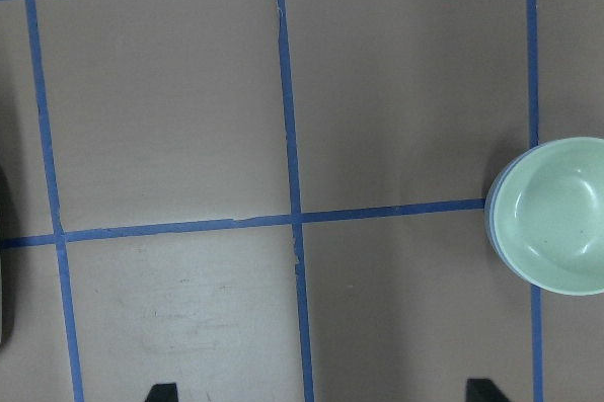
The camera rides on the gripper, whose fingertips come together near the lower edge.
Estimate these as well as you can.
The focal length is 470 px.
(1) Need to know: does aligning with the green bowl at (550, 216) require a leftward move of the jaws? Return JSON.
Solution: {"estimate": false}
(2) Along the approach direction, how far must the gripper still advance to reach the green bowl at (550, 216) (centimeters)? Return JSON.
Solution: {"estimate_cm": 31.3}
(3) In its own camera frame, must the tool tip rise or drop to point straight at the green bowl at (550, 216)? Return JSON.
Solution: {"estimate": "up"}
